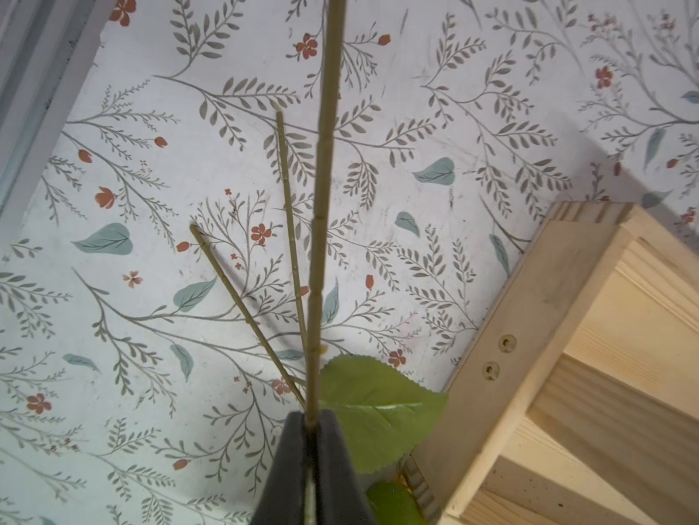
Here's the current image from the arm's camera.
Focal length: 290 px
Input: Could you check which is nearer to the camera, point (635, 156) or point (53, 172)?
Output: point (53, 172)
Input: Depth estimate for point (162, 407), please. Give it in centimeters.
Output: 19.5
Input: Work out how far point (518, 291) is from the camera's viewpoint. Give it in centimeters.
Output: 23.3
Input: Estimate, in the real 3D scene, the distance from point (558, 180) to point (264, 372). Give it in centimeters.
Output: 26.0
Input: how much behind point (264, 372) is point (558, 180)
Give it in centimeters.
Output: 3.2
Input: Compute the depth of point (476, 446) in camera coordinates. Give it in centimeters.
Output: 20.4
Input: Distance between point (518, 291) and point (162, 407) please
Give it in centimeters.
Output: 27.0
